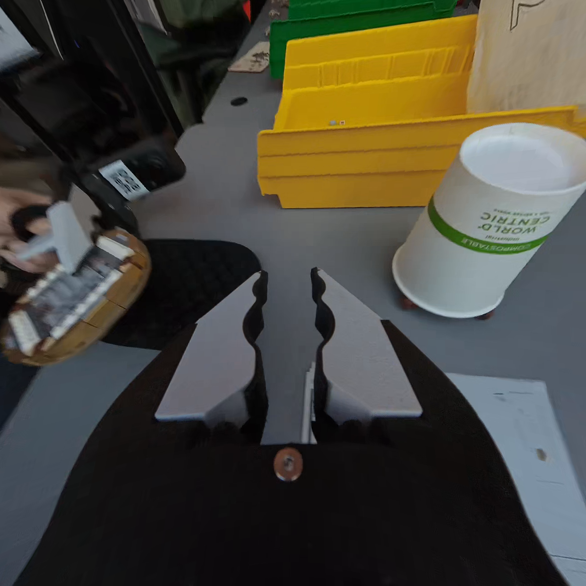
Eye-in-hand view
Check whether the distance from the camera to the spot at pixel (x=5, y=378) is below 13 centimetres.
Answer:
No.
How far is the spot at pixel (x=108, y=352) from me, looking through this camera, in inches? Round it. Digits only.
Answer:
10
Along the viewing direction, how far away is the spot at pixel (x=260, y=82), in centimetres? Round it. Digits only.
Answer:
52
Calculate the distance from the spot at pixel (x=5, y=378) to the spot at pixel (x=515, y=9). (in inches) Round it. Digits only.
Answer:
23
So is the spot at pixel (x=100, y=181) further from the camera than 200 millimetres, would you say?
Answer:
Yes.
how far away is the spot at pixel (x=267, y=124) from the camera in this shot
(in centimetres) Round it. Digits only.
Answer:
43
